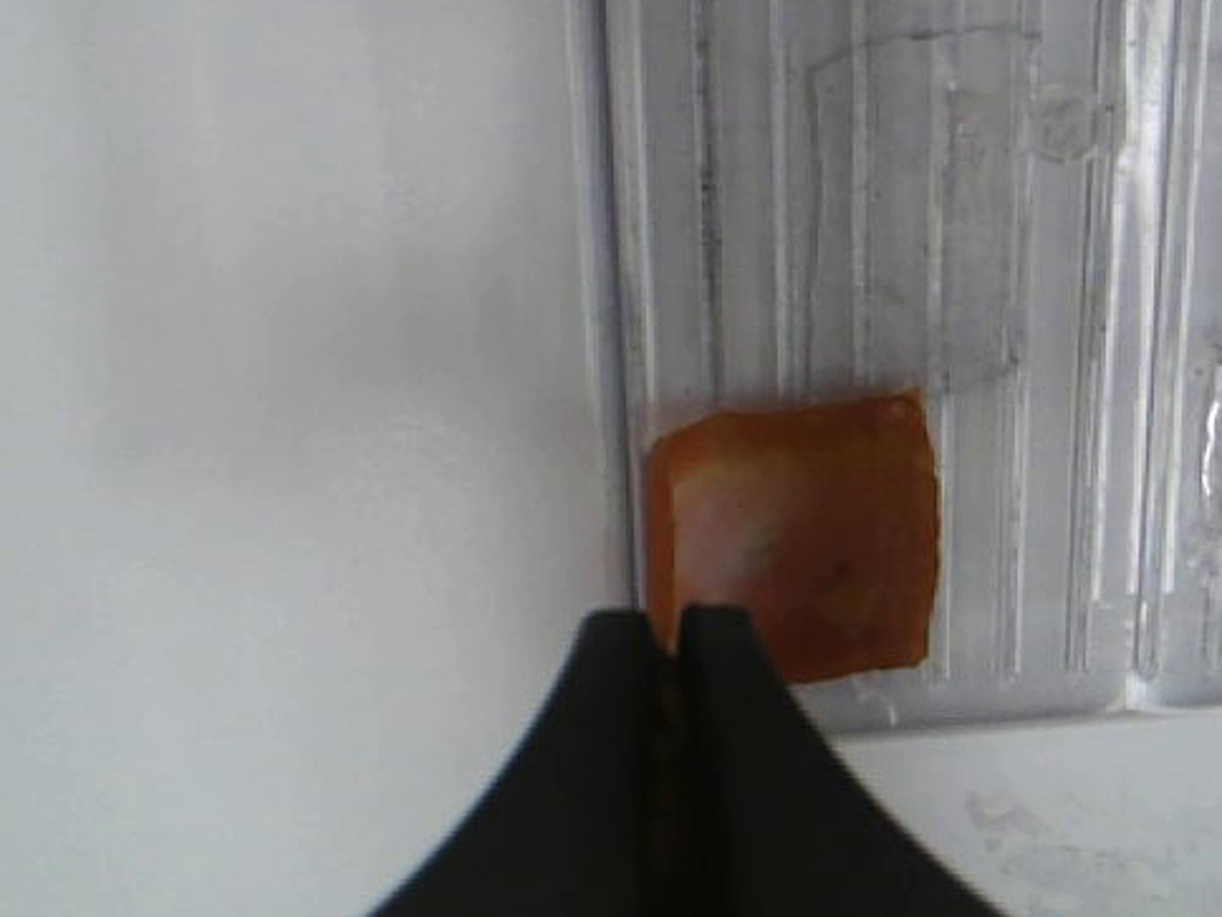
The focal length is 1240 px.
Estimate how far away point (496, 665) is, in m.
0.19
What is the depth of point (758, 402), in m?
0.18
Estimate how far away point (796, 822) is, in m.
0.08
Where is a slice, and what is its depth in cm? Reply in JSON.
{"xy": [794, 516], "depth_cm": 17.9}
